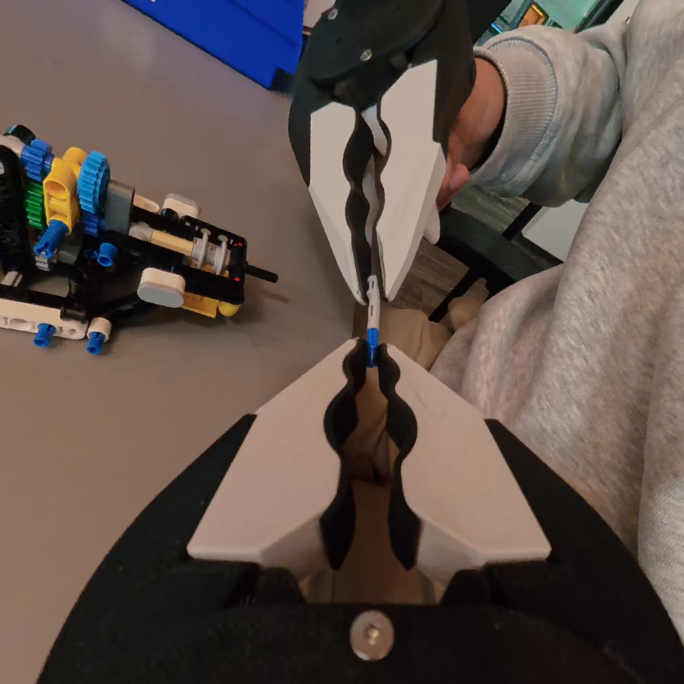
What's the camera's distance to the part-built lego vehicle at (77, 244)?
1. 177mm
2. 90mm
1. 177mm

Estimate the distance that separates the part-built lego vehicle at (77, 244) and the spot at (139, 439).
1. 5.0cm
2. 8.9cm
2. 8.9cm

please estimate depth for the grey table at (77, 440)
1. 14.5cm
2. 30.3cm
1. 14.5cm

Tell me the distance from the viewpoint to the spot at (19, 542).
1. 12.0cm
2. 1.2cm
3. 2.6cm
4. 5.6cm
1. 12.0cm

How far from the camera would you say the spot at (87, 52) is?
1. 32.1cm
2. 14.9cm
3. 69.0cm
1. 32.1cm

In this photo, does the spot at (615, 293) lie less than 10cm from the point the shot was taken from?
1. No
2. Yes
1. No

